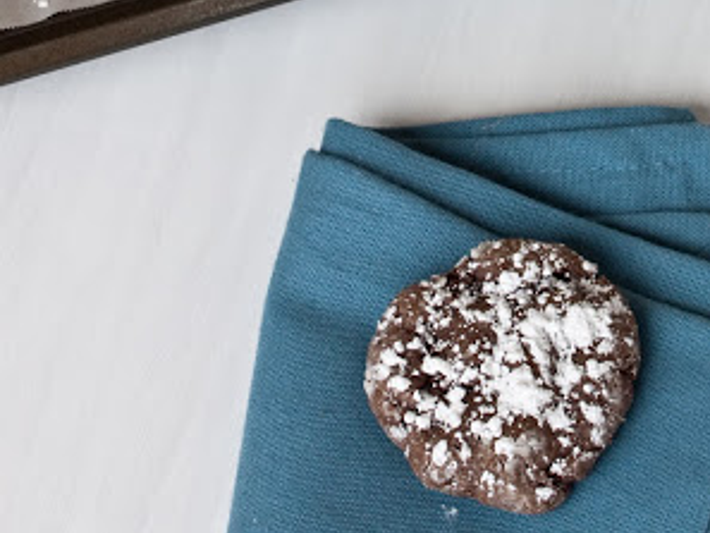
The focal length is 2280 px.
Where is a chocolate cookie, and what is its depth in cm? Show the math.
Location: (505, 374)
Opposite edges: (405, 455), (613, 285)
Size in the image = √((613 - 405)² + (455 - 285)²) = 269 px
Real size ≈ 6.4 cm
Depth = focal length · real size / size in the image = 2280 · 6.4 / 269 = 54.2 cm
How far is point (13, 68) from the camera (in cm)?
59.1
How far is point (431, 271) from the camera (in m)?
0.571
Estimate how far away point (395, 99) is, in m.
0.605
